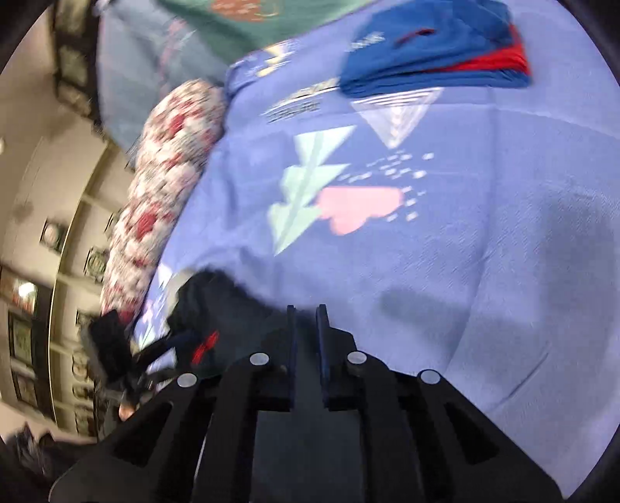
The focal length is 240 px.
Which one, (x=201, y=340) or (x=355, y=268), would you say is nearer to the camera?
(x=355, y=268)

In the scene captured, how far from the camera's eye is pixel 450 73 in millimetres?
153

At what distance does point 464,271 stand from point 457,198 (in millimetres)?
57

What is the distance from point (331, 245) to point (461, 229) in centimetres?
11.9

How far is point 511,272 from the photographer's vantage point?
0.373 ft

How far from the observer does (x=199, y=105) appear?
0.507 metres

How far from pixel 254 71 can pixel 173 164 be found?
319mm

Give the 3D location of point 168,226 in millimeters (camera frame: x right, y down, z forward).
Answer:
(-360, -70, 541)

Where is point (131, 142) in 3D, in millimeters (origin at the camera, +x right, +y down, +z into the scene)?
(-1173, -742, 1147)

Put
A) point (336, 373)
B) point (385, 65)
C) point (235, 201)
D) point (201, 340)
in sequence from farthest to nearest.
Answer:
1. point (235, 201)
2. point (201, 340)
3. point (385, 65)
4. point (336, 373)

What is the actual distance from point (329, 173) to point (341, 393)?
9.24 inches

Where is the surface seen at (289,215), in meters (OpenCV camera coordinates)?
(-0.022, -0.045, 0.281)

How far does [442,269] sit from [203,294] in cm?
28.0

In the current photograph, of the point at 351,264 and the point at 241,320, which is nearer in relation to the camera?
the point at 351,264

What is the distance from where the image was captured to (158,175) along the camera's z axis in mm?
524

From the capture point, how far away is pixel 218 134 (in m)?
0.579

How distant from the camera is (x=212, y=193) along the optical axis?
1.505 ft

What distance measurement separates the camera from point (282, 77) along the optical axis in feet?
1.244

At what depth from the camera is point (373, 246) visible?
195 millimetres

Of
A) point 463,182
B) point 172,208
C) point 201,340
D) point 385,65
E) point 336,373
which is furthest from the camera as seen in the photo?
point 172,208

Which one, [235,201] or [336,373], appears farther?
[235,201]

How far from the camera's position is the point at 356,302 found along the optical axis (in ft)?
0.620

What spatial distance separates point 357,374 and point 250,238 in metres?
0.272
